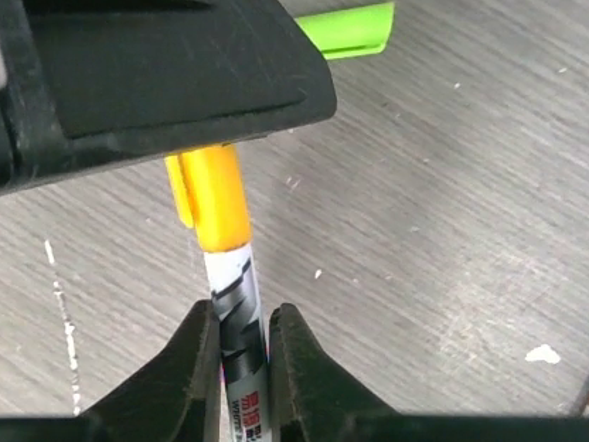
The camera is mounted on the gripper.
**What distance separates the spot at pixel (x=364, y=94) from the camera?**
0.208 m

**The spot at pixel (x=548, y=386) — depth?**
0.218 m

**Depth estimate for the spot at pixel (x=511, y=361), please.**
0.218 m

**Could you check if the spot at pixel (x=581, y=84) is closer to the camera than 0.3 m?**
Yes

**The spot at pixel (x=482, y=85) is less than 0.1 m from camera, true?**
No

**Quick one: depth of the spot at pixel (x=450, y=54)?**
0.203 m

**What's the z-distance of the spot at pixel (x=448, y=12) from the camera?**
0.202 m

